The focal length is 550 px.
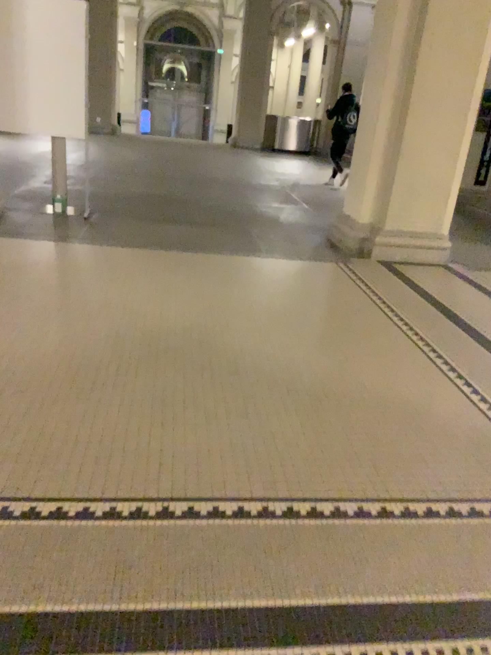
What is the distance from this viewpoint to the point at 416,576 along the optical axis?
61.7 inches

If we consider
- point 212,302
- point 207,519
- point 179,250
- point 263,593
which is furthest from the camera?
point 179,250

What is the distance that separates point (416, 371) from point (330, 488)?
1197mm

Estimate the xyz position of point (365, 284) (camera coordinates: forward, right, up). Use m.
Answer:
(4.32, 0.95, 0.29)

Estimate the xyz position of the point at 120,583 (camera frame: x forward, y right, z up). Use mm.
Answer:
(1441, -326, -690)

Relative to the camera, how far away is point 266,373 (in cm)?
268

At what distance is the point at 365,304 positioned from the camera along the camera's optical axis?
151 inches

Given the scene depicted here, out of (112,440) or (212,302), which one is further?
(212,302)

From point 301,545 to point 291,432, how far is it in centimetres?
61

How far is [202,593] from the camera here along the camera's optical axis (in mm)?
1435

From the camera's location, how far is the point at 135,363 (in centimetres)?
263

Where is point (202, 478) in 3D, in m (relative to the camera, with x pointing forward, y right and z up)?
(1.88, -0.15, -0.54)

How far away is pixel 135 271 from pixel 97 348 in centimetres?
128

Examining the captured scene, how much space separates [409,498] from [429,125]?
3.83m

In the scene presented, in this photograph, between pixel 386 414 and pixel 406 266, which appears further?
pixel 406 266

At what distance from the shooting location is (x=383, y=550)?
1.65 meters

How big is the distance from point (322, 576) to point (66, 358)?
5.24 ft

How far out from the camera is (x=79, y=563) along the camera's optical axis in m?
1.50

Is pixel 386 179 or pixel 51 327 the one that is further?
pixel 386 179

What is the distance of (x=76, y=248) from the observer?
14.2 ft

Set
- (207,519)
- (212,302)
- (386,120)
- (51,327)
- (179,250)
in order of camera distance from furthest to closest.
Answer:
(386,120), (179,250), (212,302), (51,327), (207,519)

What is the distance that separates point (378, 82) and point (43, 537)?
462cm

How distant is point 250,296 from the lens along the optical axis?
145 inches
